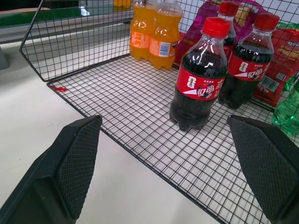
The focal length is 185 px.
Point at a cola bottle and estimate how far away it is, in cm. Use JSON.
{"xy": [201, 72], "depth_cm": 22.0}
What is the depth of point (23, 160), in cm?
21.5
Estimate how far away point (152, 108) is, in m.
0.319
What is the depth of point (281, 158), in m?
0.062
